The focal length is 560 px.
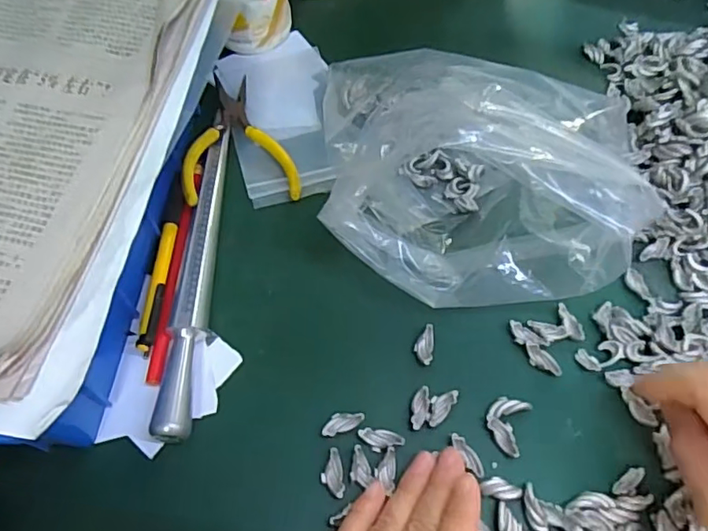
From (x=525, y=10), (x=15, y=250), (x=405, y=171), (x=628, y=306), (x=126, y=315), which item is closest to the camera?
(x=15, y=250)

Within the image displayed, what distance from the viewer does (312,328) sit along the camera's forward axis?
13.68 inches

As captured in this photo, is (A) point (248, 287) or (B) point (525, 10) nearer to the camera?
(A) point (248, 287)

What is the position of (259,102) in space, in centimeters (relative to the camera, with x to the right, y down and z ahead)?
(-7.2, -12.4, 42.6)

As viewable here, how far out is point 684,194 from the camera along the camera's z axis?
0.375 m

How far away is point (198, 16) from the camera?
32.4cm

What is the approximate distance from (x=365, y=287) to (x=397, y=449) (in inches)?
3.94

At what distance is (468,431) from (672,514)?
0.345 ft

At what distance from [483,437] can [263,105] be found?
280mm

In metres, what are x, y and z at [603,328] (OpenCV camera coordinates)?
(0.147, 0.038, 0.349)

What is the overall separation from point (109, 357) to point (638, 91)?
41.4cm

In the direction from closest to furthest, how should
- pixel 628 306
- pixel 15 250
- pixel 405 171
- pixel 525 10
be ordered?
pixel 15 250
pixel 628 306
pixel 405 171
pixel 525 10

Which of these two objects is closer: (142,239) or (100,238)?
(100,238)

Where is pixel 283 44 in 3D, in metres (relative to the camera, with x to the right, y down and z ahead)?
(-0.058, -0.179, 0.455)

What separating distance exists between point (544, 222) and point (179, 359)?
0.738 feet

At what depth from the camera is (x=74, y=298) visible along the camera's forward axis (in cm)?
24.3

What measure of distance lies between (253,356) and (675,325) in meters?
0.250

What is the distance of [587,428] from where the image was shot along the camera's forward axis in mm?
323

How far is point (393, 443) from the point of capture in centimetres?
30.9

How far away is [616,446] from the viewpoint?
0.319 metres

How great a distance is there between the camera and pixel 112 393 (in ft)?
1.043

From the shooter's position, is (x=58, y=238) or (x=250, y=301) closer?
(x=58, y=238)

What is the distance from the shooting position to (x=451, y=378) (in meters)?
0.329
